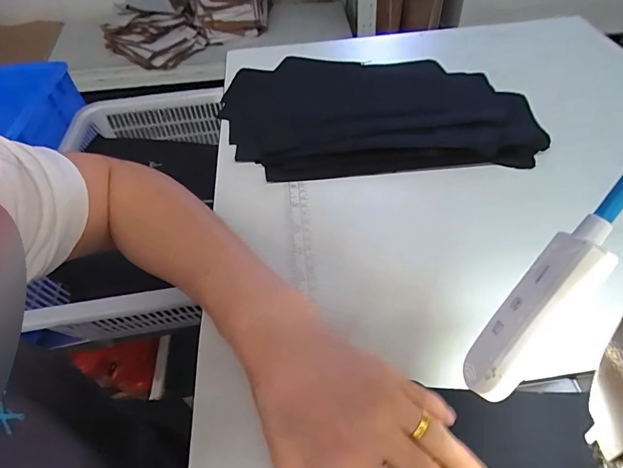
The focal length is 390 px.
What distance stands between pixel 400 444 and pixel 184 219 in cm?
20.3

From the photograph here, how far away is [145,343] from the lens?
845mm

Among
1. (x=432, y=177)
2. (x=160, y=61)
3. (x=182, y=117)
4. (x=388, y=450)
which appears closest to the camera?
(x=388, y=450)

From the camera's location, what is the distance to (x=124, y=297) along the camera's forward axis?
1.416 feet

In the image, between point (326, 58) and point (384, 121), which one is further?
point (326, 58)

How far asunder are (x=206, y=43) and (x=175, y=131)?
1.23 meters

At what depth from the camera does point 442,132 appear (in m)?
0.39

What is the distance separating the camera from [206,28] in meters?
1.76

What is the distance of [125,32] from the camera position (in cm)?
172.8

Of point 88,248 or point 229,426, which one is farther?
point 88,248

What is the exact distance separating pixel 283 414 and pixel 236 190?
0.23 m

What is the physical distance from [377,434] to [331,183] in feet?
0.78

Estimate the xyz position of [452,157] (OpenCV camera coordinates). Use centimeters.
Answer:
(13.7, -7.4, 36.6)

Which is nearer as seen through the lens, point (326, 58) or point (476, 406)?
point (476, 406)

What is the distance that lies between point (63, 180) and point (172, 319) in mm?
287

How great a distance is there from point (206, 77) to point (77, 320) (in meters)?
1.57

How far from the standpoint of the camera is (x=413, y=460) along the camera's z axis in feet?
0.62

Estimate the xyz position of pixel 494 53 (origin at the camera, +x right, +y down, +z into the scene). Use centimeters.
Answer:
(28.6, -28.1, 58.4)

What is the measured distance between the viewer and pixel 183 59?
1.73m

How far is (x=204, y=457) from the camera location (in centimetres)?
23.1

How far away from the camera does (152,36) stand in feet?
5.52

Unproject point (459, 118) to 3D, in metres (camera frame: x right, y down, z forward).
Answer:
(0.160, -0.124, 0.407)

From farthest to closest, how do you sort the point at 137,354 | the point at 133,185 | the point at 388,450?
1. the point at 137,354
2. the point at 133,185
3. the point at 388,450
